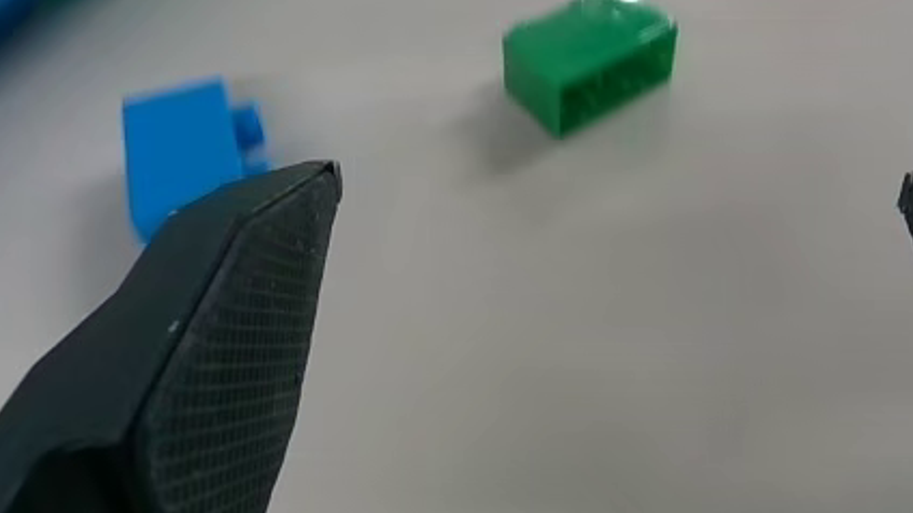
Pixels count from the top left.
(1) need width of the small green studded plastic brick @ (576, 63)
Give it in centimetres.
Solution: 2.4 cm.
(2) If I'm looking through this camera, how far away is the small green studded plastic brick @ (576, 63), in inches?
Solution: 6.6 in.
